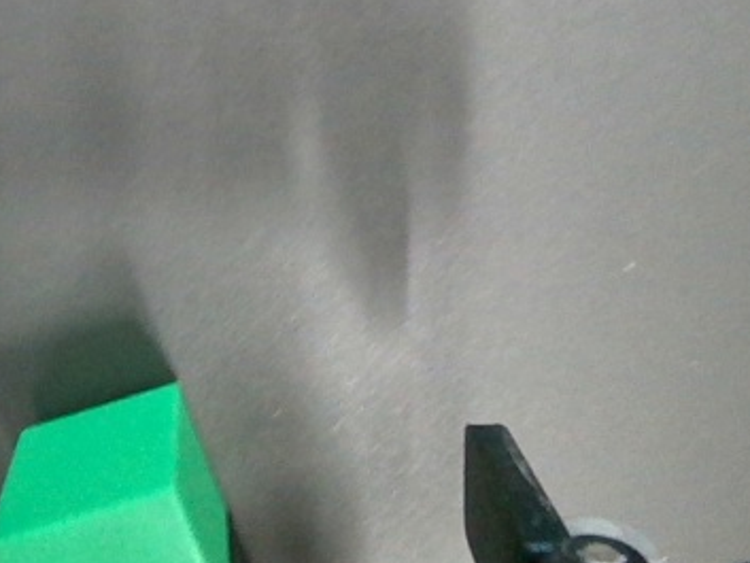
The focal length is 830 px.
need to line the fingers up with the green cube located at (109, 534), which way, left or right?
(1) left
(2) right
1
